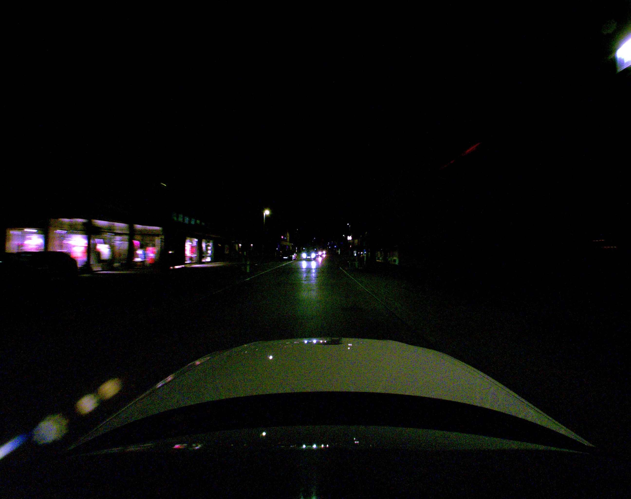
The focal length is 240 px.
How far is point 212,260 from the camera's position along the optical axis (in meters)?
24.8

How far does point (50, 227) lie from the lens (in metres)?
14.2

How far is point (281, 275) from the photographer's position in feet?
47.2

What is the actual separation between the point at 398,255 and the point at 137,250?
68.1ft

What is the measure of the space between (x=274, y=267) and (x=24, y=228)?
1557 cm

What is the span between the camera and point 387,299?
23.5 feet

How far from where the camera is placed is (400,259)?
820 inches

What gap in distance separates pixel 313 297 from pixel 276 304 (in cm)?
140

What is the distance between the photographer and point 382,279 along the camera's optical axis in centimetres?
1191

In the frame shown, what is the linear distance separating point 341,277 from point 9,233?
67.0 feet

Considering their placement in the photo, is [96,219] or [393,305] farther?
[96,219]

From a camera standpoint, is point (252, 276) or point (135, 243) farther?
point (135, 243)

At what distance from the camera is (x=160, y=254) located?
17344mm

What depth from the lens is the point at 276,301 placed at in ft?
23.5

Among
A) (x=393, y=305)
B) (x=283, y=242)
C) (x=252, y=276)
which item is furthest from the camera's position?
(x=283, y=242)

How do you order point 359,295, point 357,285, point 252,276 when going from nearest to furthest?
point 359,295
point 357,285
point 252,276

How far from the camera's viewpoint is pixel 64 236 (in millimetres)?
14754

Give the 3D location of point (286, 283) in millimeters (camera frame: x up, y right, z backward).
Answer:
(-1625, -1526, -10897)

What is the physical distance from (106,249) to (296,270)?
14.3 m

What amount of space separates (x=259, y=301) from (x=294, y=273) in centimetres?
872

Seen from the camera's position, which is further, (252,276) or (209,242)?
(209,242)

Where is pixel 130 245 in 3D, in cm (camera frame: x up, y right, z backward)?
(17, -1360, -1695)

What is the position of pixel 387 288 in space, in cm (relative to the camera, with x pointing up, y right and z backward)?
(-153, 257, -900)
